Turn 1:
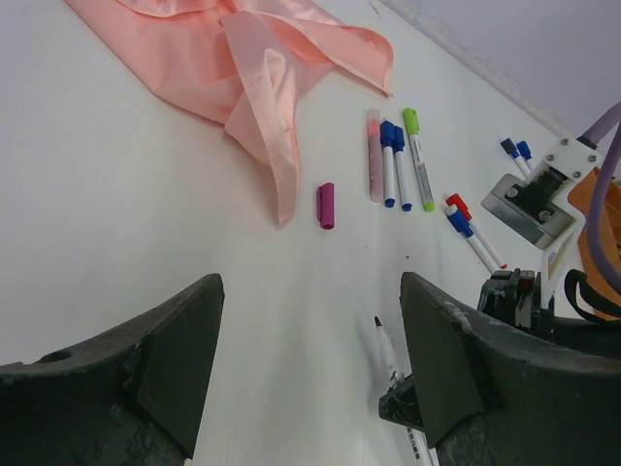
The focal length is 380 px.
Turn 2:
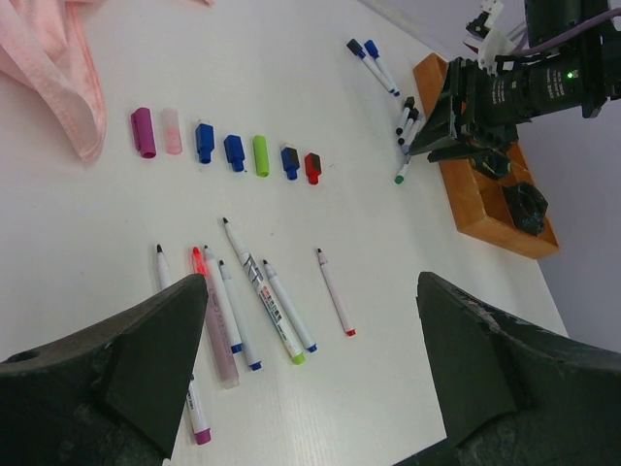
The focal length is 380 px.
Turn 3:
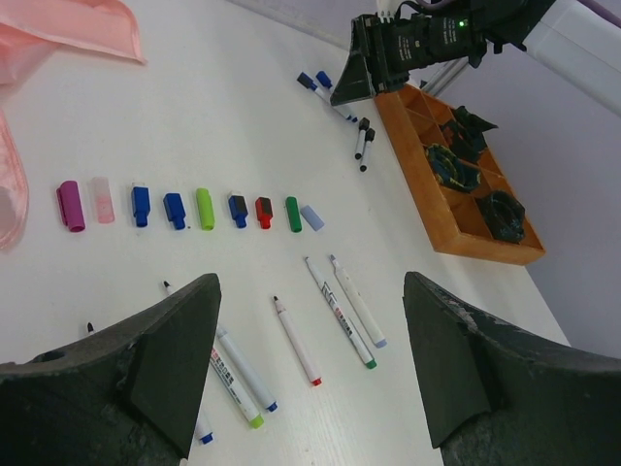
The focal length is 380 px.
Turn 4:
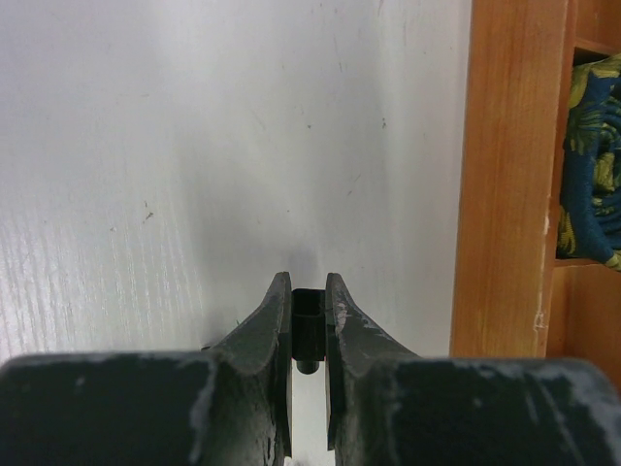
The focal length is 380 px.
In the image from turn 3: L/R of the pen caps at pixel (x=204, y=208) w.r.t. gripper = left
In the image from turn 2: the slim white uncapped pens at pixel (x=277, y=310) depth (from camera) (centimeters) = 31
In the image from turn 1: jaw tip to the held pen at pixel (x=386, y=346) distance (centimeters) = 17
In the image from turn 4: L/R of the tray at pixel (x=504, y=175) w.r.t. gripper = right
